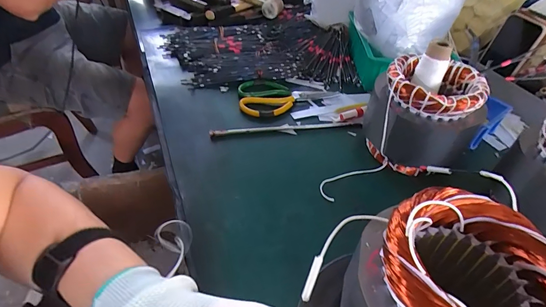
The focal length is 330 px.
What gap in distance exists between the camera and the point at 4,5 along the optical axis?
792 millimetres

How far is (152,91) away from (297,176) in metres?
0.353

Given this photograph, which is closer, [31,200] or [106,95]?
[31,200]

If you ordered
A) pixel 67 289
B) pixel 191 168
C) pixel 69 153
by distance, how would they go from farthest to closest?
pixel 69 153 → pixel 191 168 → pixel 67 289

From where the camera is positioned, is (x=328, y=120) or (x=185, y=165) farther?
(x=328, y=120)

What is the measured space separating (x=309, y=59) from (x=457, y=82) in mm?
316

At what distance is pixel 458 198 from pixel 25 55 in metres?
1.128

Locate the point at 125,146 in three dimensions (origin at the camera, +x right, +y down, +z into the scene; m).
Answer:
(-0.551, -0.027, 1.231)

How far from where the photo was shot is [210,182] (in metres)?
0.460

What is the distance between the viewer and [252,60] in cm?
66.8

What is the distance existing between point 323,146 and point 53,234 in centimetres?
38.3

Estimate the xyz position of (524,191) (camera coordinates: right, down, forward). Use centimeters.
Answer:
(30.4, 4.5, 39.7)

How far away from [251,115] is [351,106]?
18.9 centimetres

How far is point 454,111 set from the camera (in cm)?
41.3

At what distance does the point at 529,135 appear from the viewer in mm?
414

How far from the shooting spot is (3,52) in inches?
35.74

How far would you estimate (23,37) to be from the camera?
932 mm

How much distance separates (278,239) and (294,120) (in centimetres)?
23.9

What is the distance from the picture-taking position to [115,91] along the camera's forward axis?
1009 millimetres

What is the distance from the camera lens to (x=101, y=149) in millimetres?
1523

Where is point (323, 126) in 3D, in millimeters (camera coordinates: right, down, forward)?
(89, -47, 580)

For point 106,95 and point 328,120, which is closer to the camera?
point 328,120

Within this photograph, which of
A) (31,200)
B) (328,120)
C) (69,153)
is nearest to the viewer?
(31,200)
